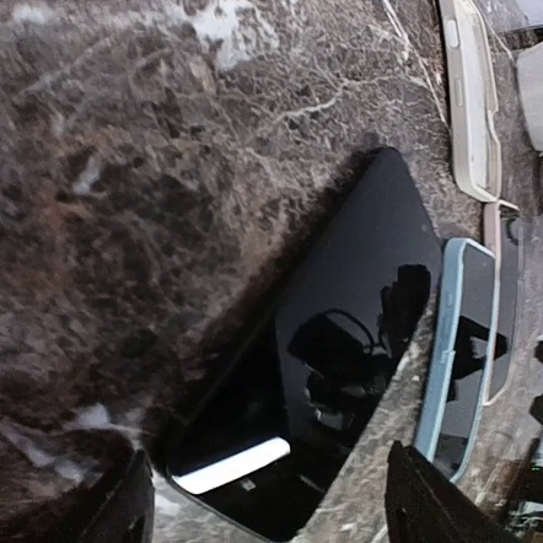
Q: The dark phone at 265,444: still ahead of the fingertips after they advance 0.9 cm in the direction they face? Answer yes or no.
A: Yes.
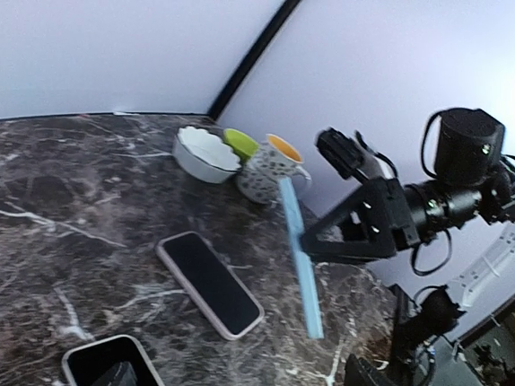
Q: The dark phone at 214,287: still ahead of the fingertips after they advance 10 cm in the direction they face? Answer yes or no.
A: Yes.
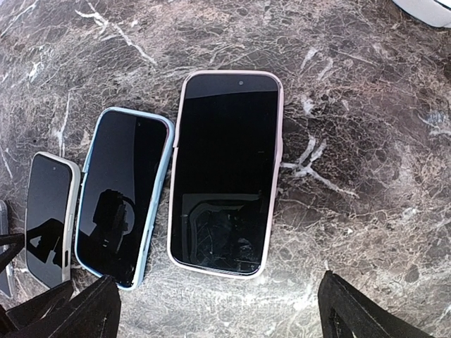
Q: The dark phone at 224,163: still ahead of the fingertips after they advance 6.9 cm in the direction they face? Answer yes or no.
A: Yes.
